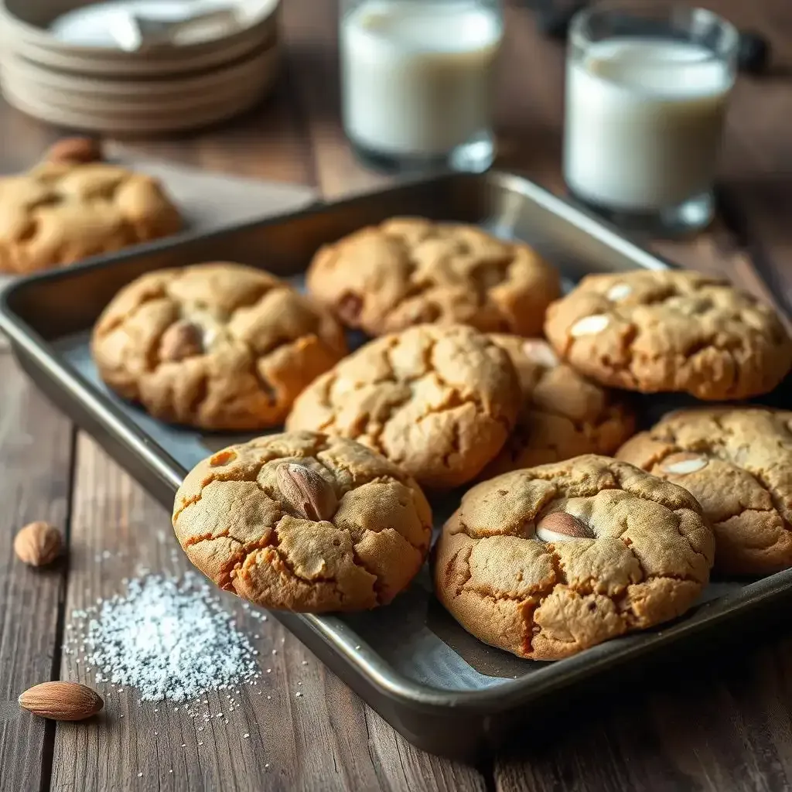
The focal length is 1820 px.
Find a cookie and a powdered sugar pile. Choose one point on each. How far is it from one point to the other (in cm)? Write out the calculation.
Cookie: at (571, 555), depth ≈ 47.6 cm
Powdered sugar pile: at (165, 640), depth ≈ 52.1 cm
Difference across the image ≈ 11.5 cm
Depth difference = 52.1 - 47.6 = 4.5 cm
Straight-line distance = √(difference across the image² + depth difference²) = √(11.5² + 4.5²) = 12.3 cm
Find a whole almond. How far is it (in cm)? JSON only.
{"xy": [62, 701], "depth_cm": 49.2}
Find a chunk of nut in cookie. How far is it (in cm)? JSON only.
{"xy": [306, 492], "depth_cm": 48.9}
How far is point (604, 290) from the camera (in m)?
0.580
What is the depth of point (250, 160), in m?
0.813
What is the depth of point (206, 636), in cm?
52.2
